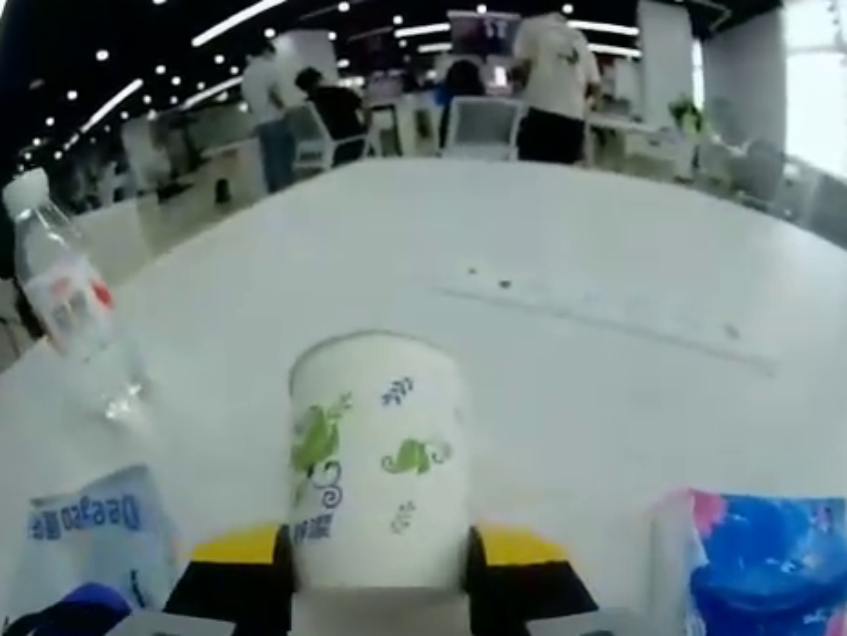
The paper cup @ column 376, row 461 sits 10.0 centimetres from the camera.
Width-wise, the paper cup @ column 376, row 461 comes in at 5.3 centimetres.
